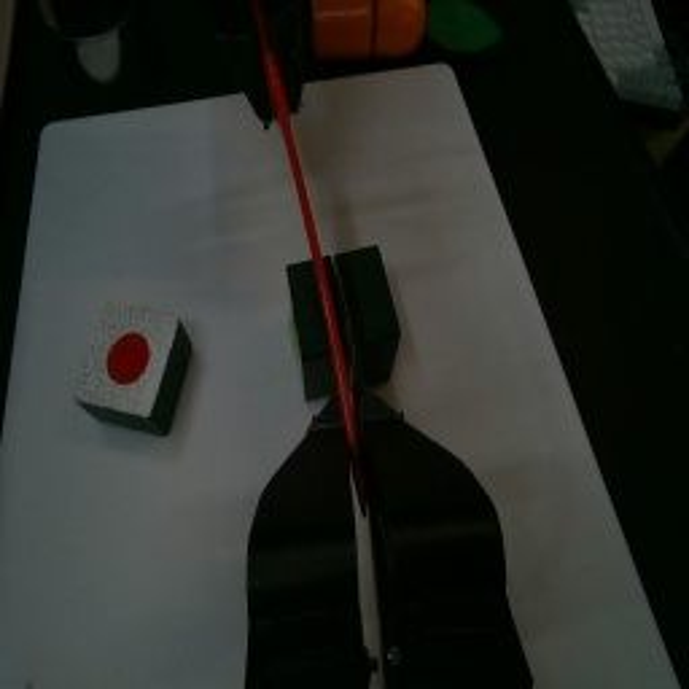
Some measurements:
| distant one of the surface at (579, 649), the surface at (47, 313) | The surface at (47, 313) |
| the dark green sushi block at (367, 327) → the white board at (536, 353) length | 9.5 centimeters |
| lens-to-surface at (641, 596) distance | 17.0 centimeters |
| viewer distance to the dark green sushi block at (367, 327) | 16.9 centimeters |
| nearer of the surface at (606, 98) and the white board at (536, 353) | The white board at (536, 353) |
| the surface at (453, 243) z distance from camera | 22.9 centimeters |
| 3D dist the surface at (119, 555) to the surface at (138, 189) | 15.2 centimeters |
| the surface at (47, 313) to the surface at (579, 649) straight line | 27.0 centimeters |
